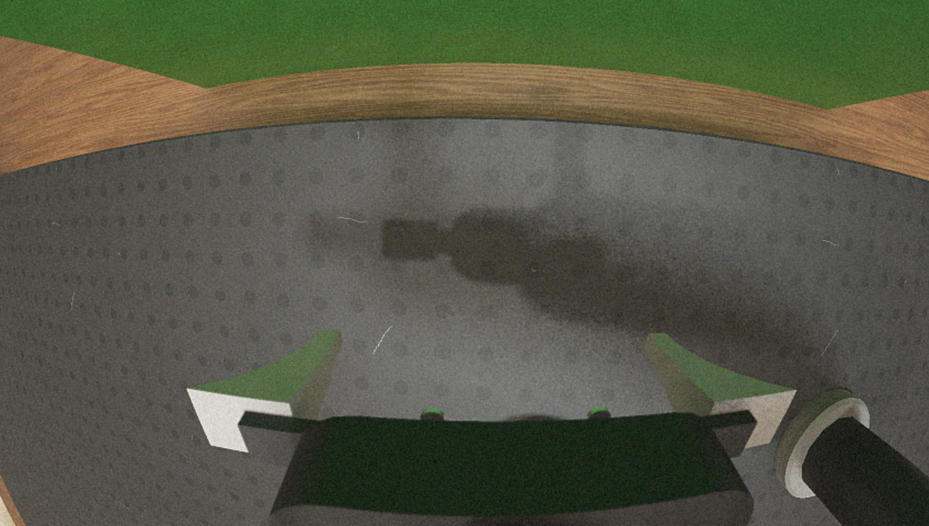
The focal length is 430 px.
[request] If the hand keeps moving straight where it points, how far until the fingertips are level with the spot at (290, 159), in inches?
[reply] Around 5.0 inches to go.
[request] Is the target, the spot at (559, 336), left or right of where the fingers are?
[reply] Going by the photo, right.
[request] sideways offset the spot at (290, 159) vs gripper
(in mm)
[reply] Just about 115 millimetres left.
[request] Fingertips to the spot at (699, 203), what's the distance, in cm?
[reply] That's about 16.2 centimetres.
